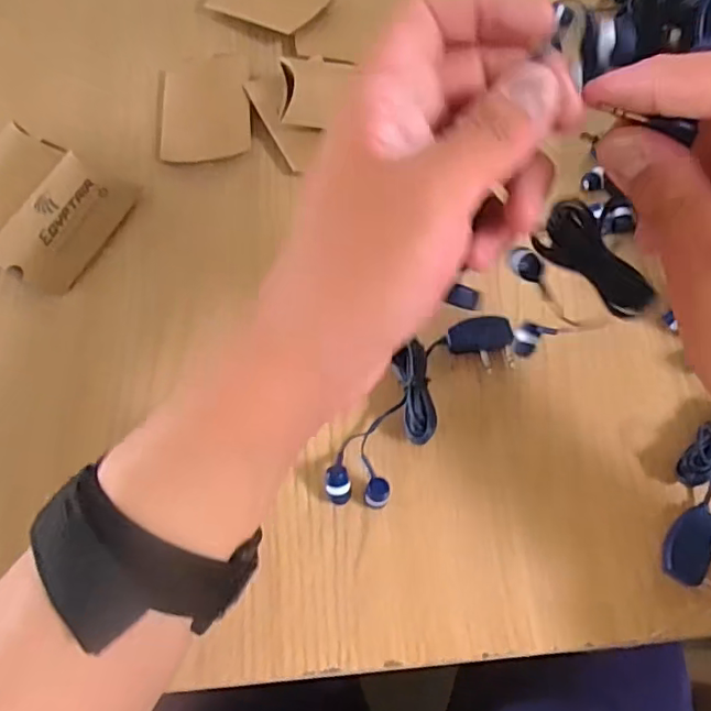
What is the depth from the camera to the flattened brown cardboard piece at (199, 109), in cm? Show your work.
Opposite edges: (204, 58), (204, 162)
Physical size parallel to the image plane: about 6.9 cm
Size in pixels = 162 - 58 = 104 px
Focal length: about 620 px
Distance from the camera = focal length * physical size / size in pixels = 620 * 6.9 / 104 = 41.1 cm
